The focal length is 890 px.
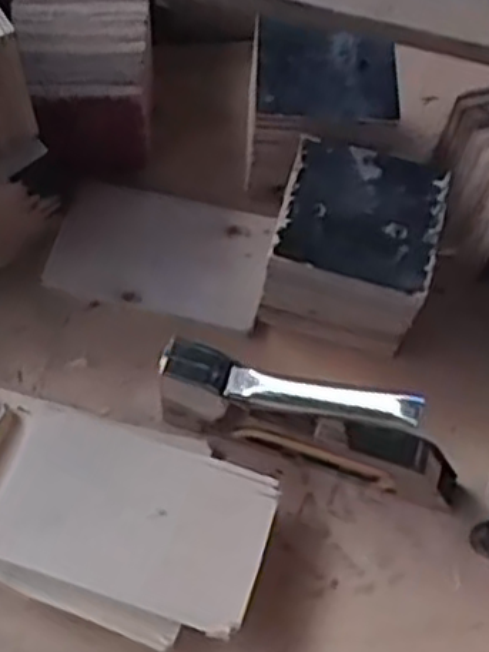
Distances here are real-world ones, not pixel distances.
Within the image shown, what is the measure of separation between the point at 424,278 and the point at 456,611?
7.26 inches

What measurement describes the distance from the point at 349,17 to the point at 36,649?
0.389m

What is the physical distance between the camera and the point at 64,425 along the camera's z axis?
19.72 inches

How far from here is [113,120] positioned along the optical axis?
555 millimetres

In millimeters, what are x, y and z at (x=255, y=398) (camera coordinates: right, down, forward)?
(6, 38, 475)

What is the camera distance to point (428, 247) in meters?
0.507

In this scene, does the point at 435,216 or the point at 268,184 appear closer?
the point at 435,216

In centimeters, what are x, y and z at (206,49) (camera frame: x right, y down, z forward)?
(-2.9, -20.9, 65.3)

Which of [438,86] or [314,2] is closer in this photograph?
[314,2]

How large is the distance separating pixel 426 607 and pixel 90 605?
185mm

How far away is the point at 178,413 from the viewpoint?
0.545 meters

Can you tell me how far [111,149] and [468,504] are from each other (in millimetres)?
311

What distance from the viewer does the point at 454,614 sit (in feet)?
1.684

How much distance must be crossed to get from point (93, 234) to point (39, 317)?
0.211 ft

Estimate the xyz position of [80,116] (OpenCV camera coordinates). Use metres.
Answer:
(-0.104, -0.133, 0.550)

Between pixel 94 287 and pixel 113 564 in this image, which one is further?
pixel 94 287

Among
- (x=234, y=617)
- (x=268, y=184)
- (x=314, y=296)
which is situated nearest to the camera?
(x=234, y=617)

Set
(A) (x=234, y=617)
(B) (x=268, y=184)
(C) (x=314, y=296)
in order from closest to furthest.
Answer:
(A) (x=234, y=617), (C) (x=314, y=296), (B) (x=268, y=184)

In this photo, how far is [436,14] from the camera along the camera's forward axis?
0.502 m

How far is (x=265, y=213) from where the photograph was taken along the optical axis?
601 millimetres

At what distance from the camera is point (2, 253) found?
0.556 m

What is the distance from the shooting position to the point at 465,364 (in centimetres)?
57.0

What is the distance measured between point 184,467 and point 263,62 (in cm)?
24.3
